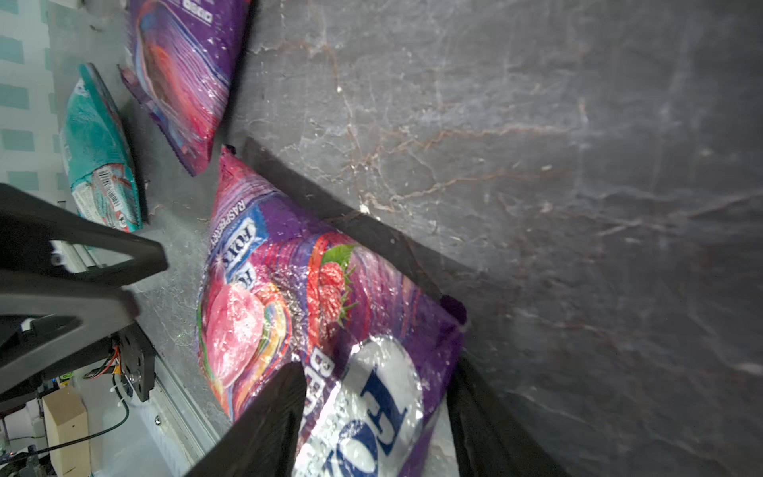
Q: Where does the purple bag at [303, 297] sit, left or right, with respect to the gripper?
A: left
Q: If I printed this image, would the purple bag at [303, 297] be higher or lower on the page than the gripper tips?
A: higher
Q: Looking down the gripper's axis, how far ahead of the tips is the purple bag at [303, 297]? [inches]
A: 0.8 in
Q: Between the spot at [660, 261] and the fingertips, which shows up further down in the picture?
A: the fingertips
